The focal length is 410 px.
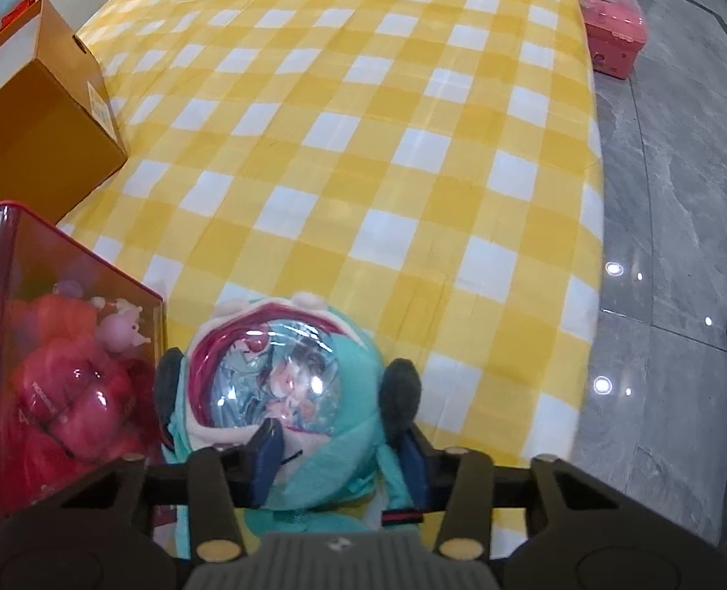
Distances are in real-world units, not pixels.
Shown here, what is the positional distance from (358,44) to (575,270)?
210mm

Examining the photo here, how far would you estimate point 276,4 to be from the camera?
0.298m

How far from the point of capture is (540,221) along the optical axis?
19.3cm

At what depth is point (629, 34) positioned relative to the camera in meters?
0.599

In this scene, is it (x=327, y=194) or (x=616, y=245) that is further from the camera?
(x=616, y=245)

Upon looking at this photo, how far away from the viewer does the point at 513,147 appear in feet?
0.693

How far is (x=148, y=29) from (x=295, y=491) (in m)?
0.447

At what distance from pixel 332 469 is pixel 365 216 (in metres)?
0.123

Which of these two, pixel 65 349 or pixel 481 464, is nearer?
pixel 481 464

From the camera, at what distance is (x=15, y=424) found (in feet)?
0.287

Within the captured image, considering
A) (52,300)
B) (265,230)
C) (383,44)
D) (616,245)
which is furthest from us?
(616,245)

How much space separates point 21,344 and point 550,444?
8.08 inches

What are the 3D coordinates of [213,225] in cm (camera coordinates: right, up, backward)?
(-8.1, 3.9, -21.5)

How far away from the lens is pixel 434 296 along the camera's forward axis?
0.609 feet

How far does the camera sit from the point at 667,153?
2.133ft

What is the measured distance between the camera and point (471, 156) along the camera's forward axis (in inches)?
8.32

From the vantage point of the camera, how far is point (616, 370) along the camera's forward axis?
53.0cm

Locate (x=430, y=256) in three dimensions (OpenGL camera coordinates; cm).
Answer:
(3.1, 1.8, -19.3)

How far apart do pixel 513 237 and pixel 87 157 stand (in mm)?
265

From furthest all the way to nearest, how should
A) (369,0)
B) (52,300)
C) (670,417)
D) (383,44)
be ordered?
(670,417)
(369,0)
(383,44)
(52,300)

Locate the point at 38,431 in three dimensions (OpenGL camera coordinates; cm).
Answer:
(-10.4, -4.1, -9.7)

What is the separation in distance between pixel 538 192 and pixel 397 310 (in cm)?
9.9

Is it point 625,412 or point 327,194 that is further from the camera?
point 625,412
